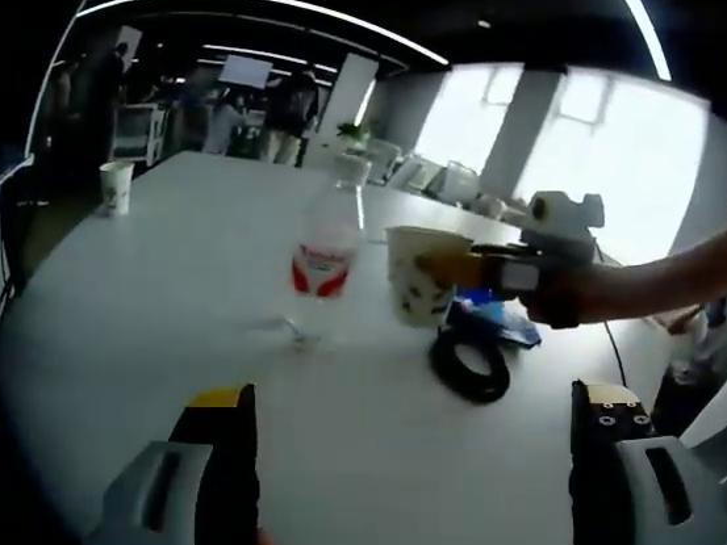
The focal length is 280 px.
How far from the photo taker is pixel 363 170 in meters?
0.198

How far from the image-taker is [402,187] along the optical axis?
1985 mm

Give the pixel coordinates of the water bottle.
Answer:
(328, 258)

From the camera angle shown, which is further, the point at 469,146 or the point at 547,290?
the point at 469,146

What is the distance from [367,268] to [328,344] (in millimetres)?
194

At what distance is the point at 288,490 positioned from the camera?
0.137 meters

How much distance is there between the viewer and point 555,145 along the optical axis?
2047mm

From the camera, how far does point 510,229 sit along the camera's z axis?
133.9 cm

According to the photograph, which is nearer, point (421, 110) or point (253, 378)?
point (253, 378)

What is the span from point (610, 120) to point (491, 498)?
2929 mm

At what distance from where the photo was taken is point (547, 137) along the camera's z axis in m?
2.121

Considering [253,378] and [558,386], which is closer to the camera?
[253,378]

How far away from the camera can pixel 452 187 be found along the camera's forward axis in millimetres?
2268

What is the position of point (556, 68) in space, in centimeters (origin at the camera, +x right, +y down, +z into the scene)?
(200.9, -227.6, 187.2)

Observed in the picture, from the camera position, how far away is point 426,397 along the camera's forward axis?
0.246 metres

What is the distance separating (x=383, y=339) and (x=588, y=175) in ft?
8.600

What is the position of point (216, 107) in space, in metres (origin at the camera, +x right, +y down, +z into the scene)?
(-1.492, -1.552, 2.065)

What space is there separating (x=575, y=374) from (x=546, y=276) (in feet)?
0.856
